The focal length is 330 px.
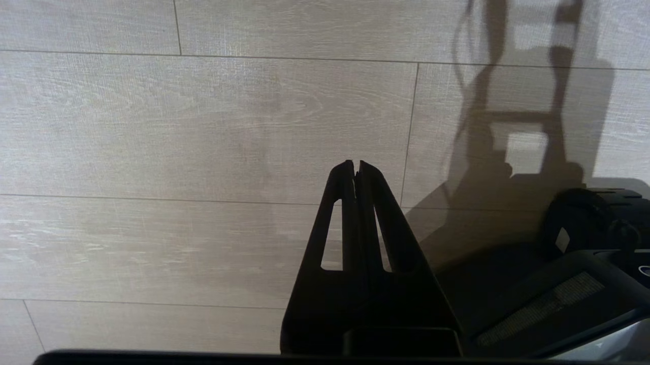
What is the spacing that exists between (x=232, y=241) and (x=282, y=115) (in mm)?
210

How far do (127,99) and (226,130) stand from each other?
130 mm

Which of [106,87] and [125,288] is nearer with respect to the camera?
[106,87]

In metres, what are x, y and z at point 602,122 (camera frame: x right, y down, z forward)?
(0.354, -0.080, 0.420)

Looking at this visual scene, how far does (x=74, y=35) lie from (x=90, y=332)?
50.0 cm

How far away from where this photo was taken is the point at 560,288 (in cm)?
28.6

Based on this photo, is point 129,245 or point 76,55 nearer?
point 76,55

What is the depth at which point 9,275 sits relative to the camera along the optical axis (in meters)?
0.542

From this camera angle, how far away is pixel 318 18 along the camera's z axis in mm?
380

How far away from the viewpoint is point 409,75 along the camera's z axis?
1.322ft

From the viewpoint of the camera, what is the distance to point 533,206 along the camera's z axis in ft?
1.540

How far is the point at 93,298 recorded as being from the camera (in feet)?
1.826

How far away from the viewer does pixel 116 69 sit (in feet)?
1.334

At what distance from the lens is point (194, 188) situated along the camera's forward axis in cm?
46.9

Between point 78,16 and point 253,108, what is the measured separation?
22.4cm

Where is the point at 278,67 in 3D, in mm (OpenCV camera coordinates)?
(-58, -144, 401)

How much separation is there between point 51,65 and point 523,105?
0.592m

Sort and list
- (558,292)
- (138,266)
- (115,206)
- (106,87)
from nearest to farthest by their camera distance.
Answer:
1. (558,292)
2. (106,87)
3. (115,206)
4. (138,266)

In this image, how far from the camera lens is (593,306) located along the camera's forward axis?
0.256 metres

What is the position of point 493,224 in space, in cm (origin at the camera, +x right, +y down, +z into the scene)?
(24.5, 5.8, 48.2)

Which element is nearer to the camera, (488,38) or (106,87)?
(488,38)

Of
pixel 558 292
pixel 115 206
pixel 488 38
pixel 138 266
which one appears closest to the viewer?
pixel 558 292

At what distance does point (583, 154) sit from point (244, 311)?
1.830 feet
